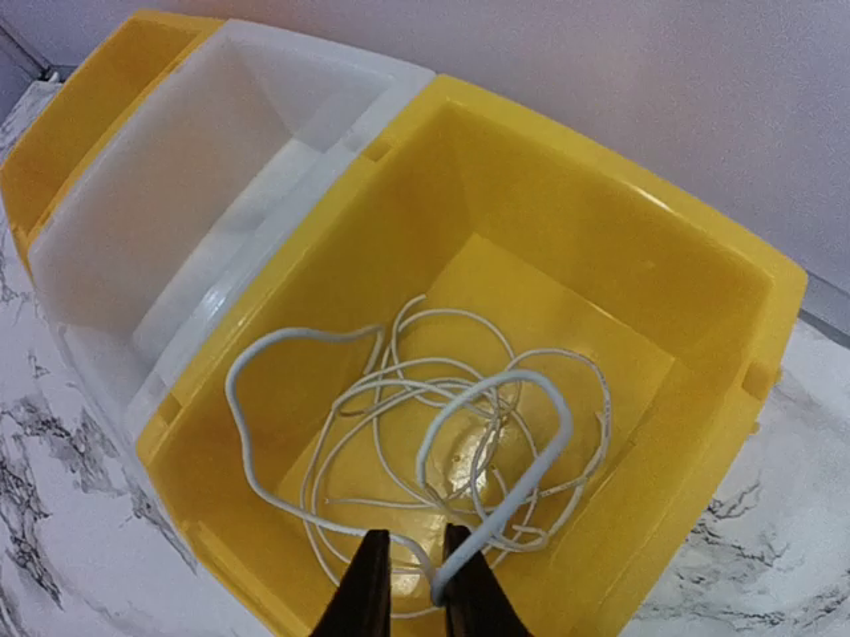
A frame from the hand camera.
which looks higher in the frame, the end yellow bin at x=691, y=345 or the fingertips The end yellow bin at x=691, y=345.
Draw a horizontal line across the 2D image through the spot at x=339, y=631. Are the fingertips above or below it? Above.
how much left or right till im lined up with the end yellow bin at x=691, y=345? Right: 9.4cm.
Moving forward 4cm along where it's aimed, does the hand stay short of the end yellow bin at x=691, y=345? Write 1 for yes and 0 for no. 1
